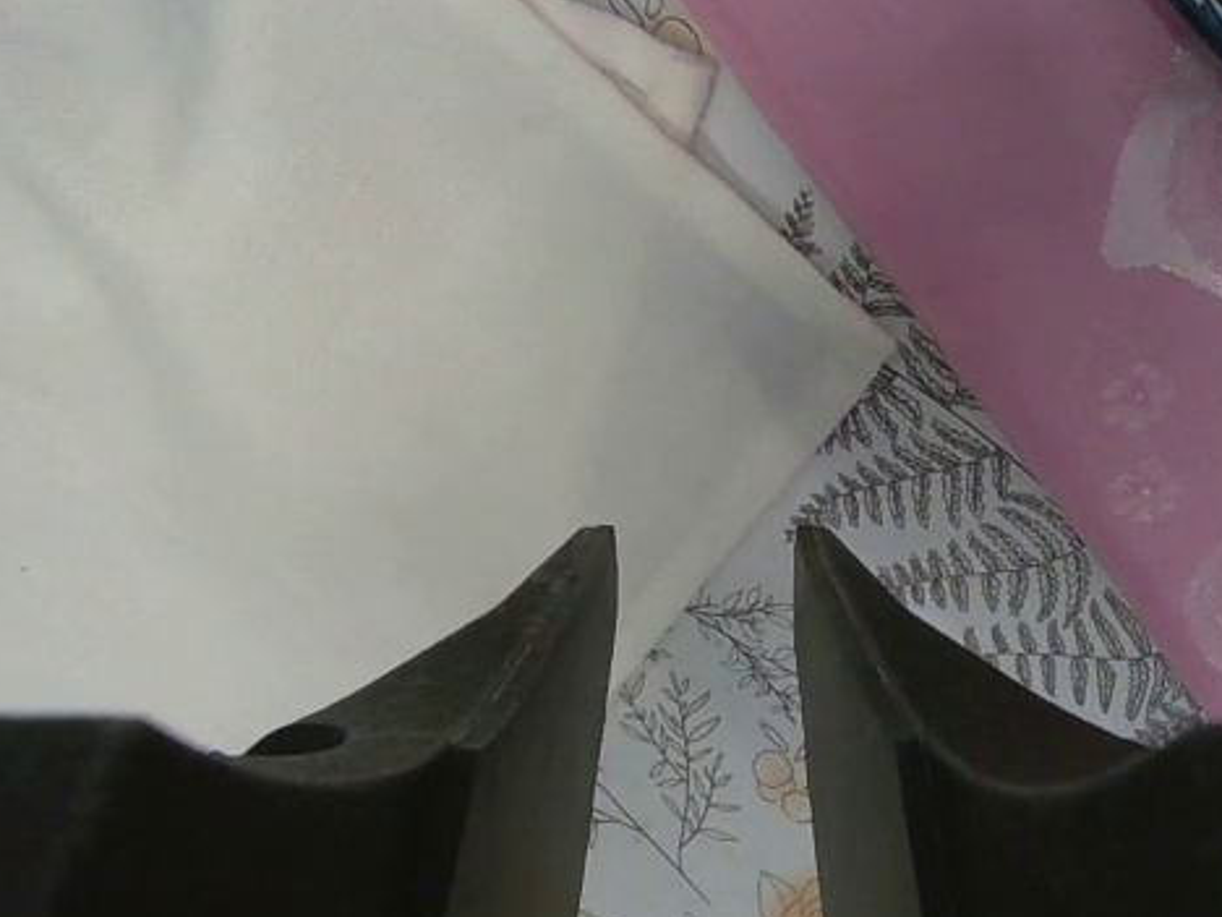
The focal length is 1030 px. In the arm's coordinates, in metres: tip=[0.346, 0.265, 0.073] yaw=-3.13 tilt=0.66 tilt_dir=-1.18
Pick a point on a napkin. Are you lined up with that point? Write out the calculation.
Napkin: pixel (301, 293)
Going straight down, the gripper lands at: (784, 449)
Error right in the picture ≈ -0.101 m
Error up in the picture ≈ 0.028 m
Picture right, in the arm's axes = (cos(yaw), sin(yaw)) = (cos(-3.13), sin(-3.13)) = (-1.000, -0.012)
Picture up, in the arm's axes = (-sin(yaw), cos(yaw)) = (0.012, -1.000)
Move = error right · picture right + error up · picture up = -0.101 · (-1.000, -0.012) + 0.028 · (0.012, -1.000) = (0.101, -0.027) m
Target = tip + move = (0.346, 0.265) + (0.101, -0.027) = (0.447, 0.238) m
Distance to move = √(0.101² + (-0.027)²) = 0.105 m
Lined up (within 0.02 m)? 0.105 ≥ 0.02, so no
